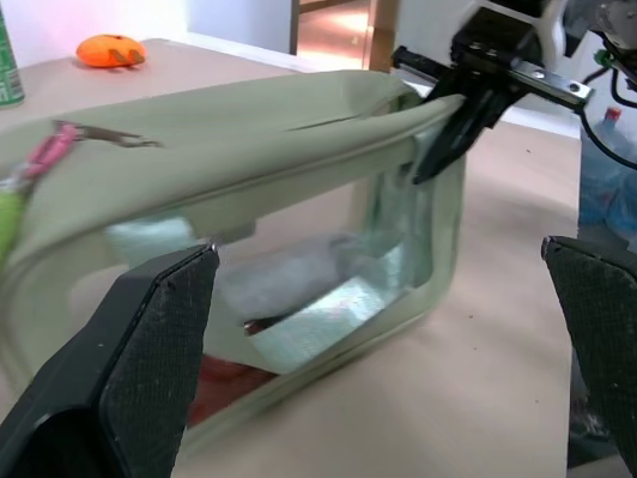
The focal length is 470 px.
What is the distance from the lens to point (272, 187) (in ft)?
0.62

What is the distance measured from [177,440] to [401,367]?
8.18 inches

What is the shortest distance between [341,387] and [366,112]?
5.92 inches

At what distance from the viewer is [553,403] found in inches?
9.98

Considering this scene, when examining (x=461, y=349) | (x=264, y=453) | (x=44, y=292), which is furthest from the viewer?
(x=461, y=349)

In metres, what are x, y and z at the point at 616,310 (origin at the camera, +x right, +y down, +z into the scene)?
(0.048, 0.012, 0.073)

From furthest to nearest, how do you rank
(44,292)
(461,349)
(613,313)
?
(461,349), (44,292), (613,313)

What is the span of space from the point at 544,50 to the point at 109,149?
243 mm

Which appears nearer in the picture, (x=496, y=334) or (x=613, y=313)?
(x=613, y=313)

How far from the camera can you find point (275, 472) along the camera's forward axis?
0.22m

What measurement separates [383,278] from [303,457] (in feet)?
0.38

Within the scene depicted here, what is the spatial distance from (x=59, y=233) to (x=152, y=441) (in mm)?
105

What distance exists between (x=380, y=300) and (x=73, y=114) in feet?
0.62

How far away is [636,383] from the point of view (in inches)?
2.67

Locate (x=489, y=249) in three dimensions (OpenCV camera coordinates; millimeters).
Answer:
(138, 9, 373)

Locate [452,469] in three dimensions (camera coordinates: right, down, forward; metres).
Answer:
(0.064, 0.110, 0.221)

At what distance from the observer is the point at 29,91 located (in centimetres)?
62.5

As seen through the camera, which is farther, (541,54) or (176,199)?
(541,54)

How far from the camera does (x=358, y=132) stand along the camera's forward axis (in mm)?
207

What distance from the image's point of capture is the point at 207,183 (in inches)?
6.70

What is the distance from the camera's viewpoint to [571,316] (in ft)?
0.29

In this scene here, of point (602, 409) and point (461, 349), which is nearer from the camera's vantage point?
point (602, 409)

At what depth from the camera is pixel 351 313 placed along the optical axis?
0.912ft
